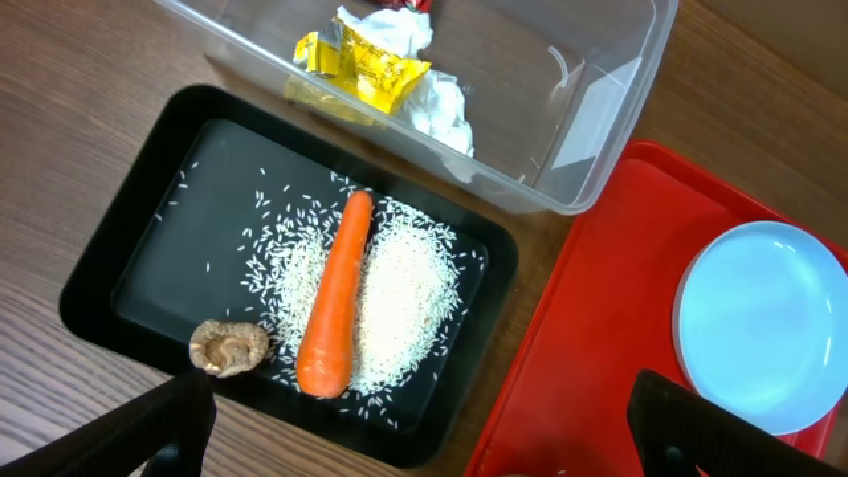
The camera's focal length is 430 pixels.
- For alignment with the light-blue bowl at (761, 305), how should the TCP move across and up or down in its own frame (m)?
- right by 0.313 m, down by 0.156 m
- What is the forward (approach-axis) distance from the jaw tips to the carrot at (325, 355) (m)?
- around 0.157 m
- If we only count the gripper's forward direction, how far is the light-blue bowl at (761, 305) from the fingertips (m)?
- around 0.258 m
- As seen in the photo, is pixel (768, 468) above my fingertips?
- no
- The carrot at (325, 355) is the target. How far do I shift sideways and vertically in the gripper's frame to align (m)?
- left by 0.067 m, down by 0.127 m
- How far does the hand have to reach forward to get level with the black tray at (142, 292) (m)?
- around 0.193 m
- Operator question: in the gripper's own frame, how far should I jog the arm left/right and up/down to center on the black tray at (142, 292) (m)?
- left by 0.207 m, down by 0.100 m
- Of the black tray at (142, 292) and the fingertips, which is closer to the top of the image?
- the black tray at (142, 292)
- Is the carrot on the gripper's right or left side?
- left
